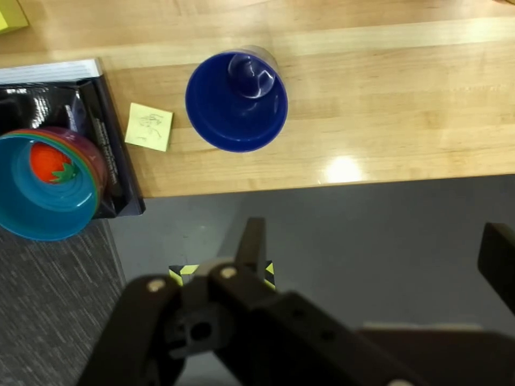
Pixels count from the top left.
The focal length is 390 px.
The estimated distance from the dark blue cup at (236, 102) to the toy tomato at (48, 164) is 8 in.
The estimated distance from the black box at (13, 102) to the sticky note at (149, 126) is 6 in.
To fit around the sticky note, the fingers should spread 2 in.
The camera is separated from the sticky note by 19 in.
